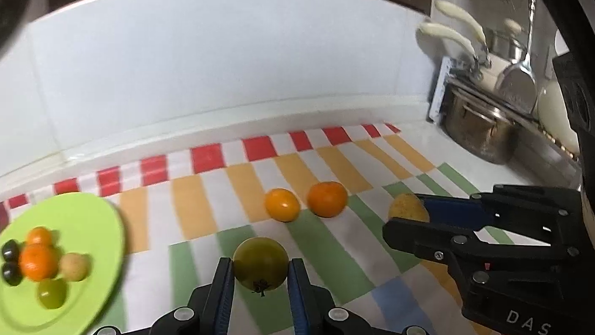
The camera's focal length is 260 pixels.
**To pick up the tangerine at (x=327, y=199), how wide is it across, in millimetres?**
44 mm wide.

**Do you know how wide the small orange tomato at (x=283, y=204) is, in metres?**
About 0.038 m across.

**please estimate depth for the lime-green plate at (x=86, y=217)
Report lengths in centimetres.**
Approximately 24.7 cm.

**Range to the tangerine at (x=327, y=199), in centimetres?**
About 25.4 cm.

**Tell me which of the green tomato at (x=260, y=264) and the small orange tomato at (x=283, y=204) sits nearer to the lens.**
The green tomato sits closer.

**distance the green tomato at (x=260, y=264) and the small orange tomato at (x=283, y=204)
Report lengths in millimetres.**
It's about 135 mm.

